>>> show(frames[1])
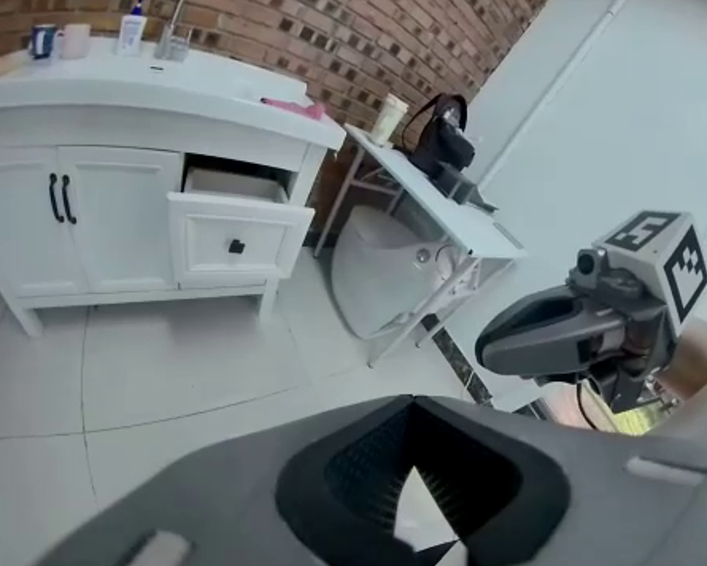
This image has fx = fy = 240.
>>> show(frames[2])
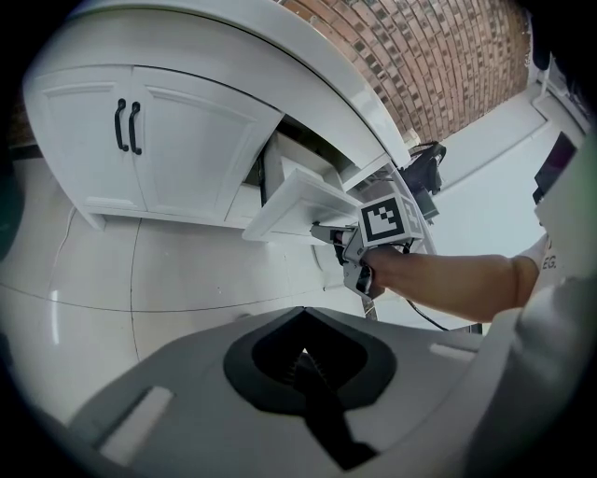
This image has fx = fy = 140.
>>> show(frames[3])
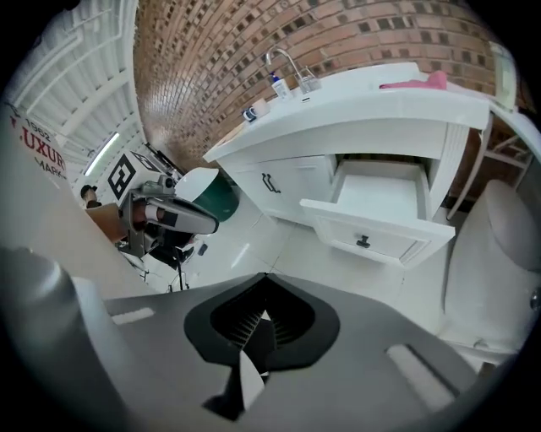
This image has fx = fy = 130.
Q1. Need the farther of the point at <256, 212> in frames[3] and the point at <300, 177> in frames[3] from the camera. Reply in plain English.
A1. The point at <256, 212> in frames[3] is the farther one.

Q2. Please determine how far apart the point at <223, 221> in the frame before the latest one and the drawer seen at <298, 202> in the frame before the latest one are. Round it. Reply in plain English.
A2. They're about 17 inches apart.

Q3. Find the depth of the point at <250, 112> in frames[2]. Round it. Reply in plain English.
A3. Depth: 8 inches.

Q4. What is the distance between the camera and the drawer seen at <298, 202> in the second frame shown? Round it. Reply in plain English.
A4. It's 9 inches away.

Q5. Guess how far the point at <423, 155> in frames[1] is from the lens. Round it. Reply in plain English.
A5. Looks like 36 inches.

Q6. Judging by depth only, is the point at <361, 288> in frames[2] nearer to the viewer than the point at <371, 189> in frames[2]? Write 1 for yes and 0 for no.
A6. 1

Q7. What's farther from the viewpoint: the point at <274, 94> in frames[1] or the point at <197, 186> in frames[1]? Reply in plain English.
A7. The point at <274, 94> in frames[1], I'd say.

